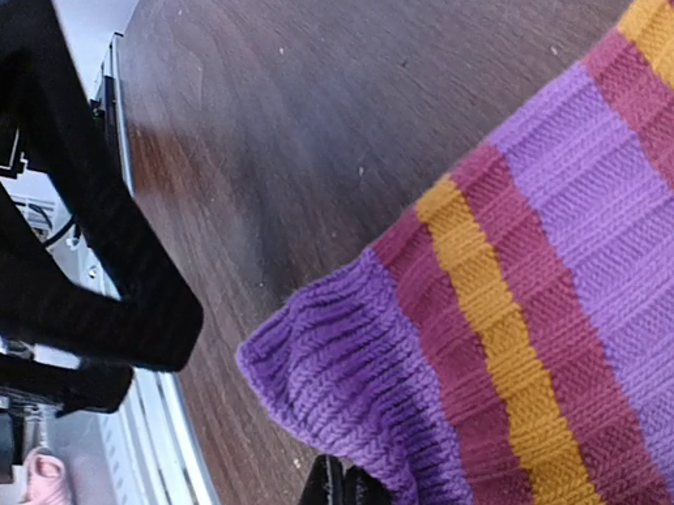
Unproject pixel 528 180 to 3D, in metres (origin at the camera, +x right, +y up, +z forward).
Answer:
(0.033, 0.012, 0.071)

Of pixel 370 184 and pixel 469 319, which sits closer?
pixel 469 319

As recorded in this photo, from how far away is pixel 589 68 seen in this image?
64mm

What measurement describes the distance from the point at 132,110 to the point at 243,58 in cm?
18.1

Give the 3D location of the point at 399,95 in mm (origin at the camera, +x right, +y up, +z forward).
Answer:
(15, 39, 105)

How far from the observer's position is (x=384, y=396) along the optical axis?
3.28 inches

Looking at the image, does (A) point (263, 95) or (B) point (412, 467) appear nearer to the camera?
(B) point (412, 467)

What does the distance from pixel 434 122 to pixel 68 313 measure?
8.3 centimetres

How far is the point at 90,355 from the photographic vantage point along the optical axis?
6.5 centimetres

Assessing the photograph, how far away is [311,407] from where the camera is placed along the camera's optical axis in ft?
0.262

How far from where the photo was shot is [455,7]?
94mm

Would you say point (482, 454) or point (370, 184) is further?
point (370, 184)

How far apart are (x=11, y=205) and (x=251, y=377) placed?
0.087 m

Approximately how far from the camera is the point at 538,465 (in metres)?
0.062

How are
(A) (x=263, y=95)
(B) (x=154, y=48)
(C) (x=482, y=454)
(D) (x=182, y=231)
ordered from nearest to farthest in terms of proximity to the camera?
(C) (x=482, y=454) → (A) (x=263, y=95) → (D) (x=182, y=231) → (B) (x=154, y=48)

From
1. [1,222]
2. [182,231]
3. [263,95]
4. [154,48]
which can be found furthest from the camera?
[154,48]

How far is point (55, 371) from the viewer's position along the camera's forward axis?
0.093 meters

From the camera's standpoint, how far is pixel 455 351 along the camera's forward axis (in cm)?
7.7

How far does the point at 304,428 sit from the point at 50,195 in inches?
24.81

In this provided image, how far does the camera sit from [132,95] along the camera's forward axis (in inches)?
12.43

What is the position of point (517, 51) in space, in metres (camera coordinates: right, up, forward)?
(0.038, 0.042, 0.081)

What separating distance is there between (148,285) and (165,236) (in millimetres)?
142

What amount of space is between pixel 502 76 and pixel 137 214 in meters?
0.079
